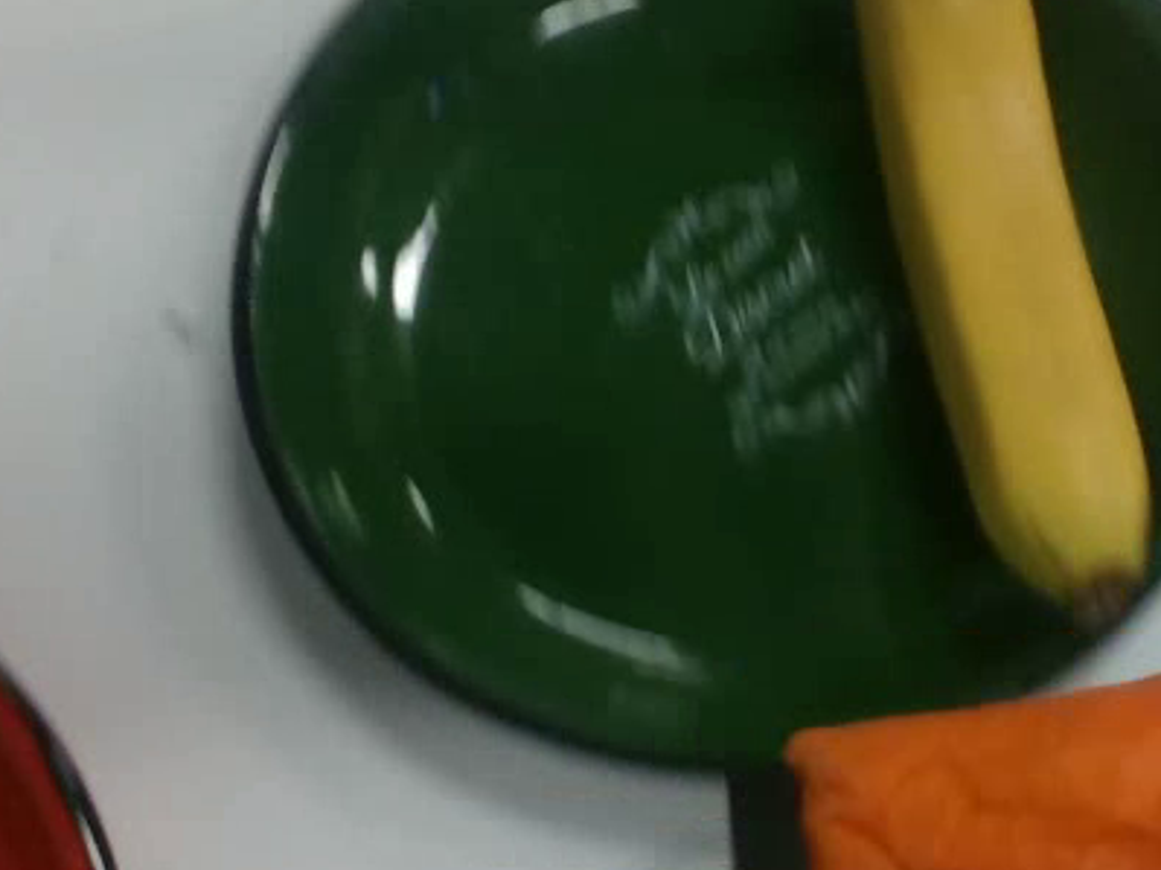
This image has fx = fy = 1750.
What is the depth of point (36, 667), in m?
0.388
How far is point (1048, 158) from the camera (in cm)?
37.0
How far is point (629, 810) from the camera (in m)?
0.375
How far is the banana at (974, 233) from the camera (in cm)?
36.0
